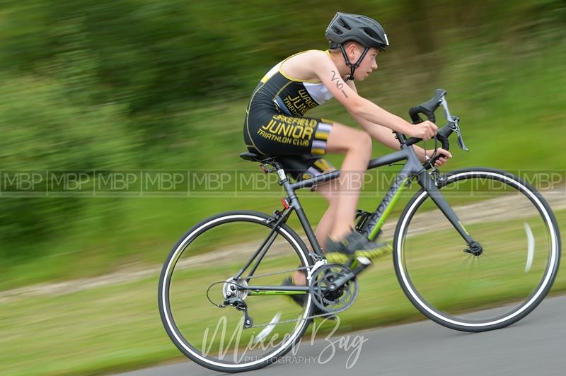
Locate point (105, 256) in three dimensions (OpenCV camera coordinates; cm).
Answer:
(-175, 68, 1465)

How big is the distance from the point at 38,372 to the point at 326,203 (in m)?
5.96

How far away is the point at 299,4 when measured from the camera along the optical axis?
61.7ft

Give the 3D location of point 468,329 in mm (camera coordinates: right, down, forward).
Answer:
(1083, 830, 8664)

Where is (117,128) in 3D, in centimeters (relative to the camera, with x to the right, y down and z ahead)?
(-187, -68, 1675)

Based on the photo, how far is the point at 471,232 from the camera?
8.93m

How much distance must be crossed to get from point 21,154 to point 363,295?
5.98 metres

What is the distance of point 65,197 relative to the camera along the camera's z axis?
15656mm

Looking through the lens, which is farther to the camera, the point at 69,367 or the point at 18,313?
the point at 18,313

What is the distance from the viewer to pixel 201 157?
17359 mm

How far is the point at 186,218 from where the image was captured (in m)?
15.4

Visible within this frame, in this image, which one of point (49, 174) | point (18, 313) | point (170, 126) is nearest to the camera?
point (18, 313)

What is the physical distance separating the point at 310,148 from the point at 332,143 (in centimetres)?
13

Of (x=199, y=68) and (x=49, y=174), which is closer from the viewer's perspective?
(x=49, y=174)

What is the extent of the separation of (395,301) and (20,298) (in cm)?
447

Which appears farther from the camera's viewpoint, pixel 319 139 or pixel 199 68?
pixel 199 68

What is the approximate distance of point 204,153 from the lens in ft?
57.3

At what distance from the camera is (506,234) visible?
927 centimetres

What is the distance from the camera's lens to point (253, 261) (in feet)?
29.0

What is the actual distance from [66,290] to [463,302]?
17.0 ft

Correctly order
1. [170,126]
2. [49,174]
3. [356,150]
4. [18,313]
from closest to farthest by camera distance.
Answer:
[356,150], [18,313], [49,174], [170,126]

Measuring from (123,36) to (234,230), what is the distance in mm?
10349

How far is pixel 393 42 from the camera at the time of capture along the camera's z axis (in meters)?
19.7
